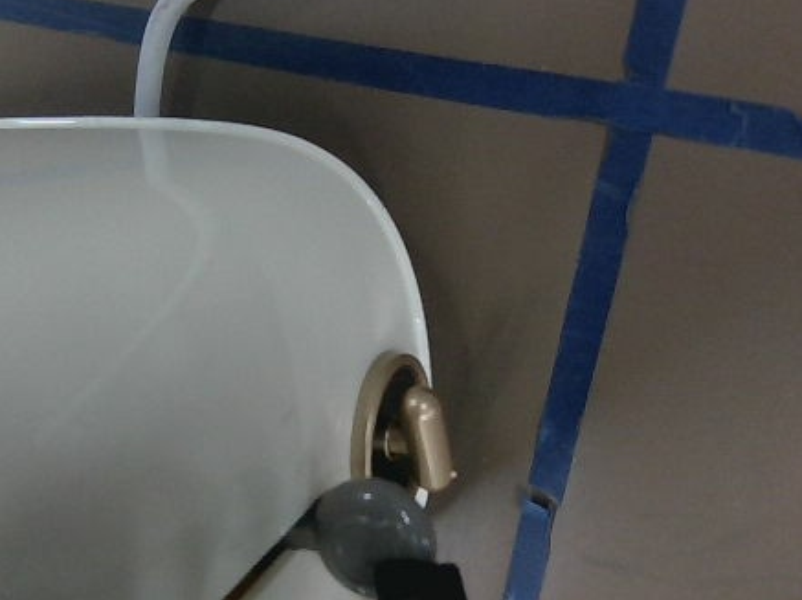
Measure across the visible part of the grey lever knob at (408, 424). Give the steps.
Real span ≈ 2.1 cm
Edge pixels: (354, 419), (445, 428)
Apparent span = sqrt((445 - 354)^2 + (428 - 419)^2) = 91 px
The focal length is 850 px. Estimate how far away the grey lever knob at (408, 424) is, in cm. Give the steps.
Distance from the camera = focal length * real span / apparent span = 850 * 2.1 / 91 = 19.6 cm
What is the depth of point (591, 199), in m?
0.199
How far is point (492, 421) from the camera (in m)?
0.229
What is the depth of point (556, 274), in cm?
20.8
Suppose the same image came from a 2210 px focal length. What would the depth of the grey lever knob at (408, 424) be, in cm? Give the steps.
Distance from the camera = focal length * real span / apparent span = 2210 * 2.1 / 91 = 51.0 cm
